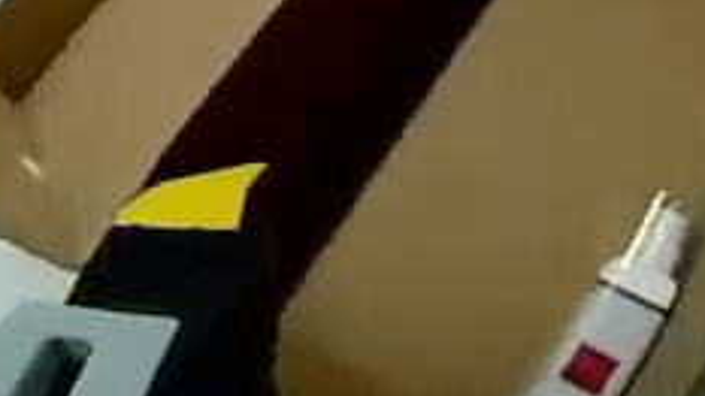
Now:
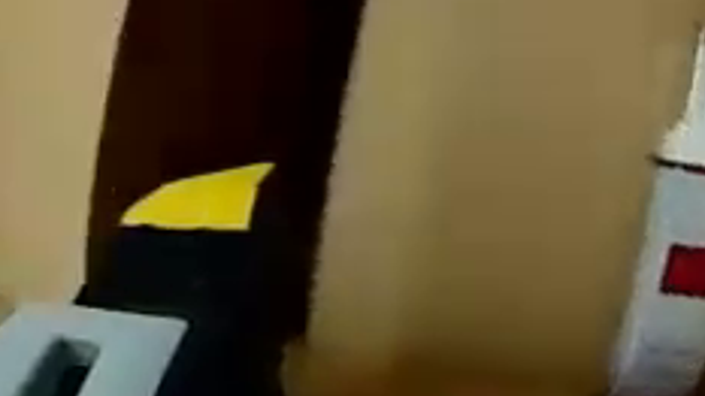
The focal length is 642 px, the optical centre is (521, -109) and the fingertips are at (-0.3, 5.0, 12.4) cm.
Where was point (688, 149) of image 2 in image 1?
[623, 277]
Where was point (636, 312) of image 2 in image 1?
[535, 394]
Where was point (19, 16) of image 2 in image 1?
[152, 19]
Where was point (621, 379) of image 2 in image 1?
out of view
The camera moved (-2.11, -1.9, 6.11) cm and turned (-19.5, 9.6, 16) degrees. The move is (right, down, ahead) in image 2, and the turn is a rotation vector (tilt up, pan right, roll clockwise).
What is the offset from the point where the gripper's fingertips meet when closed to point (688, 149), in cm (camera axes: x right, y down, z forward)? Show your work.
Same point in image 1: (623, 277)
Lens distortion: too large to triangulate
Estimated depth: about 15.9 cm
Right of the camera: about 4.5 cm
Down from the camera: about 7.0 cm
From the fingertips = (right, down, depth) - fingertips = (4.5, 7.0, 15.9) - (-0.3, 5.0, 12.4) = (4.8, 2.0, 3.5) cm
If I closed now, would that point be between the fingertips? no
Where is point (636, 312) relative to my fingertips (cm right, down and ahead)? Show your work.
Same point in image 1: (535, 394)
Lens distortion: too large to triangulate
Estimated depth: about 14.4 cm
Right of the camera: about 3.1 cm
Down from the camera: about 11.4 cm
From the fingertips = (right, down, depth) - fingertips = (3.1, 11.4, 14.4) - (-0.3, 5.0, 12.4) = (3.4, 6.4, 2.0) cm
If I closed now, would that point be between the fingertips? no
